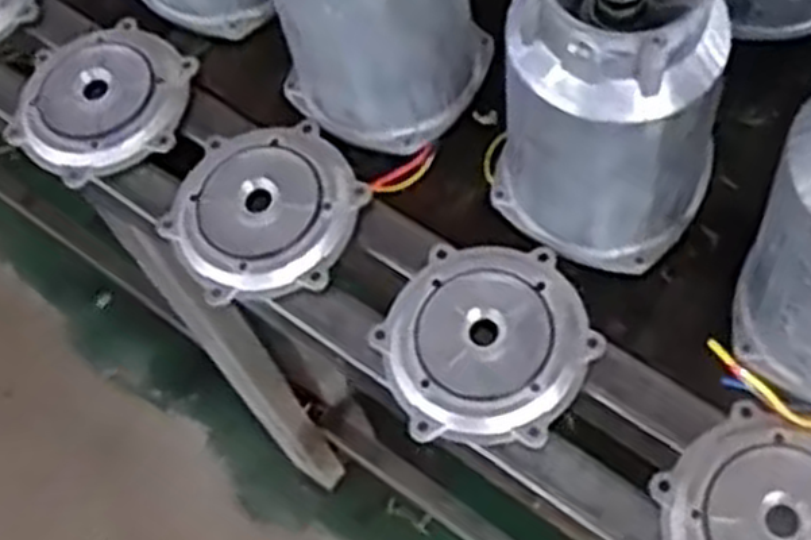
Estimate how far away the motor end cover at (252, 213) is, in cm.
72.1
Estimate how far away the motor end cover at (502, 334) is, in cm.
65.9
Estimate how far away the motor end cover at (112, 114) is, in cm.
77.9
